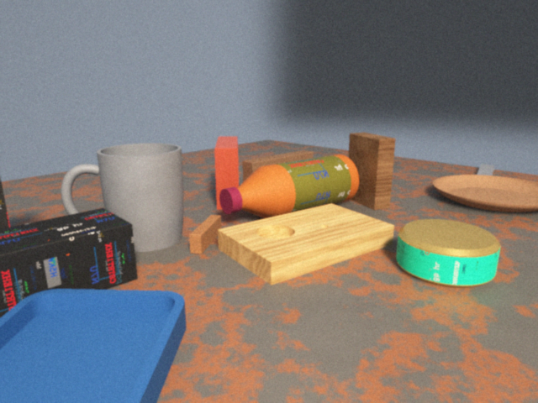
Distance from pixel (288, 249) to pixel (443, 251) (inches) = 5.1
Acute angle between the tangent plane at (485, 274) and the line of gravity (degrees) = 0
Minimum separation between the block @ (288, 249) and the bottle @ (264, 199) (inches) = 0.7
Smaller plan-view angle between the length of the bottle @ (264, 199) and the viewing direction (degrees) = 53
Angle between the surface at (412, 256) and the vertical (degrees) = 0
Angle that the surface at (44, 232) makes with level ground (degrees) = 0
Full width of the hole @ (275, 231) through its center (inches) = 1.5
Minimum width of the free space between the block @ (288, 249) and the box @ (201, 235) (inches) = 0.5
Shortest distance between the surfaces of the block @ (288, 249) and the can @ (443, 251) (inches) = 0.9
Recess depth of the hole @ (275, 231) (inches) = 0.4
